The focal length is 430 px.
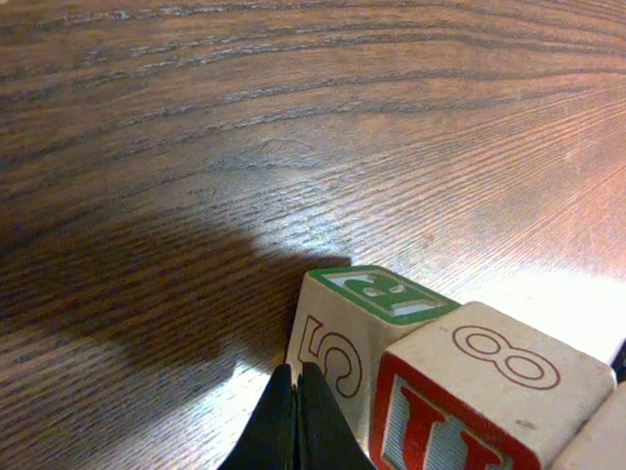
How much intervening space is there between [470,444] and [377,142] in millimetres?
82

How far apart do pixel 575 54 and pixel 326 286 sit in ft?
0.69

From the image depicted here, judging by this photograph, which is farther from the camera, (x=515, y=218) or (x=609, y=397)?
(x=515, y=218)

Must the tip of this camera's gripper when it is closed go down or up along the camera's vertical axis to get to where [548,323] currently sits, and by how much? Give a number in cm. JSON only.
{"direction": "down", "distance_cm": 2.2}

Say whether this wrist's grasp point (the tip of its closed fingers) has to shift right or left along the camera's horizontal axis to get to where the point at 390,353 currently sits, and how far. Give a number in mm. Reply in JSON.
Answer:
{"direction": "right", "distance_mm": 18}

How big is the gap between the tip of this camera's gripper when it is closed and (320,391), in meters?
0.02

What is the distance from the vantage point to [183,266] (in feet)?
0.29

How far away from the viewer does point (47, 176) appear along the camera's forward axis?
0.07 meters

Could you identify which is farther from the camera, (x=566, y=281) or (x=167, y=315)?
(x=566, y=281)

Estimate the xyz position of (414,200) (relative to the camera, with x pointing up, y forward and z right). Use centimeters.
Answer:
(1.1, 14.2, 3.3)

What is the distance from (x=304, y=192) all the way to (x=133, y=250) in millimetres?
44

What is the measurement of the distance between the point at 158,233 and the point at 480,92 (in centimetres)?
13.2

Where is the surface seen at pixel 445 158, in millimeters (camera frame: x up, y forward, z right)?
(27, 151, 47)

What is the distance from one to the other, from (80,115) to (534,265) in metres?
0.23

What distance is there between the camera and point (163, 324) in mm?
86

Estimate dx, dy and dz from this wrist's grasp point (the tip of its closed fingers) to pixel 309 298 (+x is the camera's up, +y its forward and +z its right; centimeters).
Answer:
(1.8, 1.0, 0.3)

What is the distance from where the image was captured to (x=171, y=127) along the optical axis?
0.08 meters

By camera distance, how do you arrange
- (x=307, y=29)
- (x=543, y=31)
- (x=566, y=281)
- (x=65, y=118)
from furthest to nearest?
(x=566, y=281), (x=543, y=31), (x=307, y=29), (x=65, y=118)

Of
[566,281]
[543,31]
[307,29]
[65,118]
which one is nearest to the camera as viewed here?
[65,118]

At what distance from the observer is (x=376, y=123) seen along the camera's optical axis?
0.400ft

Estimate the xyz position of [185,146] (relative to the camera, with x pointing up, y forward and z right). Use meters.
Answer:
(0.017, 0.083, -0.025)

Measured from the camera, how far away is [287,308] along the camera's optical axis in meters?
0.11

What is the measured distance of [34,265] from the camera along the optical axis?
6.8cm

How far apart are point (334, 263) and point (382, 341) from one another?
0.04m

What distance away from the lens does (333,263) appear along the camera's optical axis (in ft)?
0.39

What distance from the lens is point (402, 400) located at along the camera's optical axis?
0.258 ft
